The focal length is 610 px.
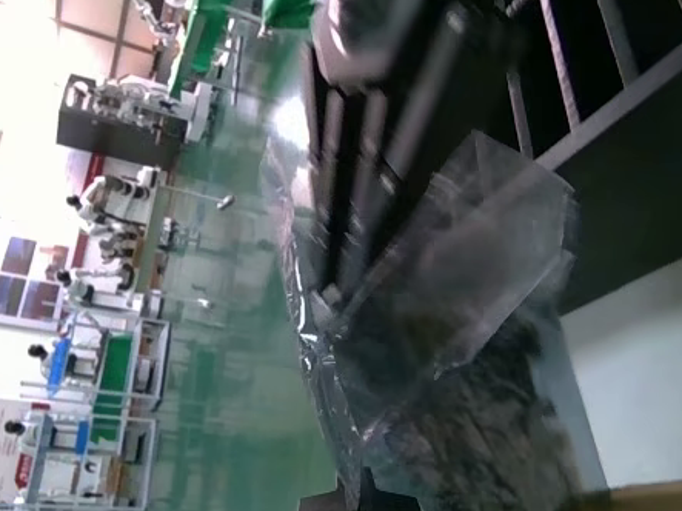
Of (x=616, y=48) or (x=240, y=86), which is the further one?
(x=240, y=86)

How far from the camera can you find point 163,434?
236.99 inches

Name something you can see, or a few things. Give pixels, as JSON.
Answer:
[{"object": "packaging", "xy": [459, 285]}]

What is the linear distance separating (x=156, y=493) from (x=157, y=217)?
2768 mm

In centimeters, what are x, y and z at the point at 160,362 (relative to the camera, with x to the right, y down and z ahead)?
(-193.3, 115.0, 642.9)

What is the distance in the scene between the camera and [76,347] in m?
6.25

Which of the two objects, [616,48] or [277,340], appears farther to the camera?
[277,340]

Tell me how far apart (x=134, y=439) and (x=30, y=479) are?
102.9 cm

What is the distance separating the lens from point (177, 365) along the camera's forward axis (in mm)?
6100

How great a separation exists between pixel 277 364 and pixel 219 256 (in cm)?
220.6

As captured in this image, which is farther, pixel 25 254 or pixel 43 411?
pixel 25 254

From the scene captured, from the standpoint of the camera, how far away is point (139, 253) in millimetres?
5004

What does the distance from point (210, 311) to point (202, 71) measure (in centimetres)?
248.5

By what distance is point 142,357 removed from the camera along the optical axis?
20.959ft

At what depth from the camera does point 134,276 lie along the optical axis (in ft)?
16.64

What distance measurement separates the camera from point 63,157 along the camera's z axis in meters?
7.75

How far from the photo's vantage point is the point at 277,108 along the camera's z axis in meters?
4.59

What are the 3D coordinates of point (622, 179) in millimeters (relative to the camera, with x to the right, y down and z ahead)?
(150, -40, 323)
